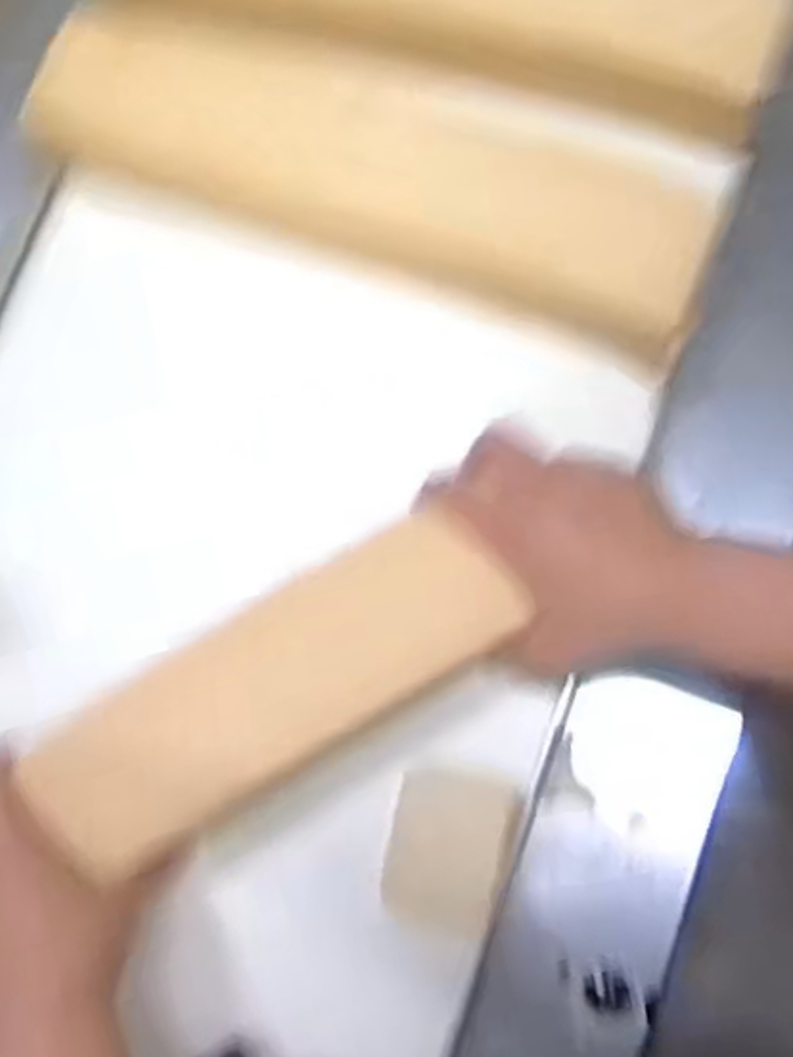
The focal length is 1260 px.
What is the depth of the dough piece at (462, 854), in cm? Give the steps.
Edges: (470, 771), (432, 934)
Actual span ≈ 8.1 cm
Apparent span = √((470 - 432)² + (934 - 771)²) = 167 px
Distance from the camera = focal length · actual span / apparent span = 1260 · 8.1 / 167 = 61.1 cm
